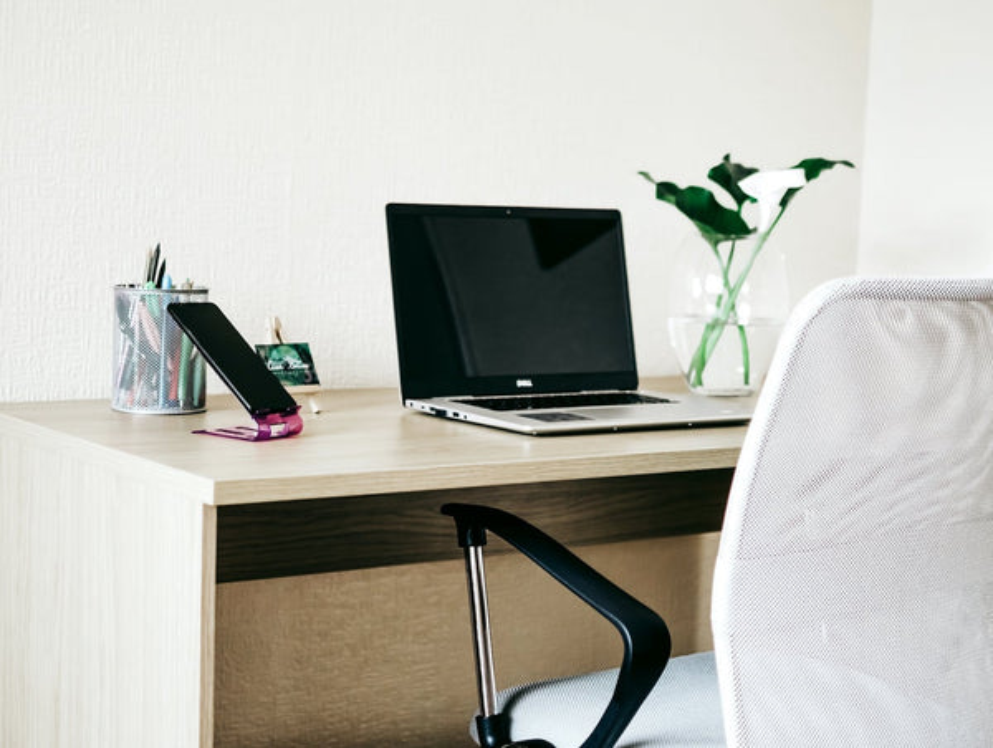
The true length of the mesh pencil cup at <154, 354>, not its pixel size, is 0.1 metres.
